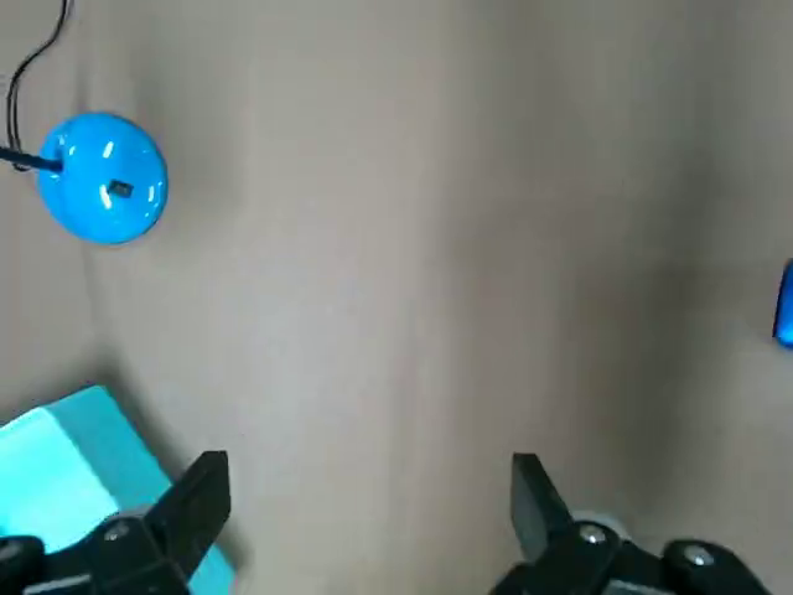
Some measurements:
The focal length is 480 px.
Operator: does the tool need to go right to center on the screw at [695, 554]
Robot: yes
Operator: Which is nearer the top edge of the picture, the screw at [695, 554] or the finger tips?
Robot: the finger tips
